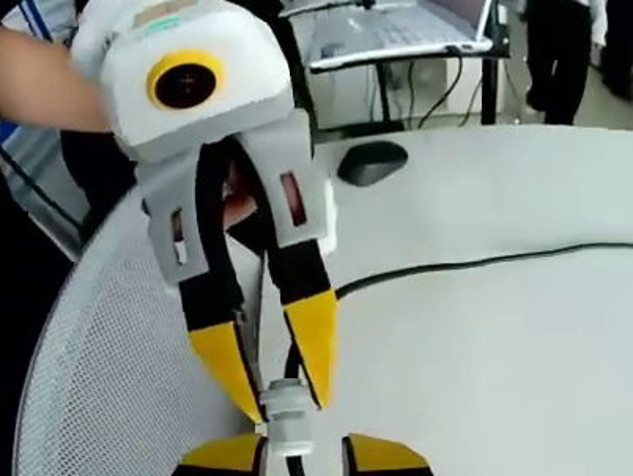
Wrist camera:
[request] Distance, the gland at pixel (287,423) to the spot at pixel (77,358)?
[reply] 7.6 in
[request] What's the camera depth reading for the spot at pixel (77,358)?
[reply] 7.7 in
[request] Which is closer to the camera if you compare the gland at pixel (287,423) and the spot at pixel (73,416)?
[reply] the gland at pixel (287,423)
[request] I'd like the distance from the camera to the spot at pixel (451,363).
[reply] 10.2 in
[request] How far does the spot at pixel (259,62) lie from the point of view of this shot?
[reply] 4.2 in
